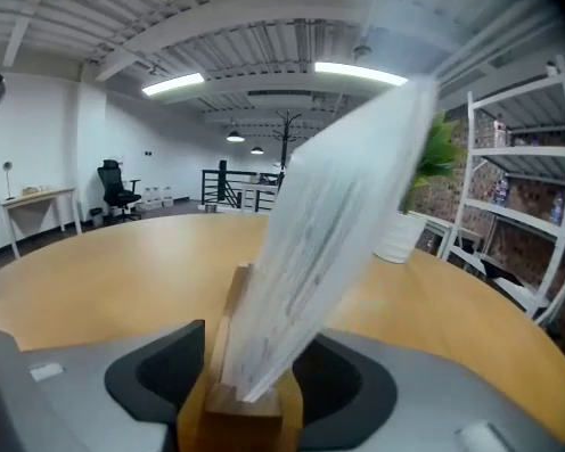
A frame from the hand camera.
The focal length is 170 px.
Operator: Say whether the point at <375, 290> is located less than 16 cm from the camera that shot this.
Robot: no
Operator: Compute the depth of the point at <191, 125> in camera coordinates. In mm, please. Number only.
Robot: 4476
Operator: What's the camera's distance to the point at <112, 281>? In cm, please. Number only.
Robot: 13
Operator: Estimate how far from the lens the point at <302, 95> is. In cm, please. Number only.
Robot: 325
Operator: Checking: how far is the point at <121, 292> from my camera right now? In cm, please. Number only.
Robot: 13
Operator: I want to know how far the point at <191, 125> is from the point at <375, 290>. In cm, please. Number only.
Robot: 607
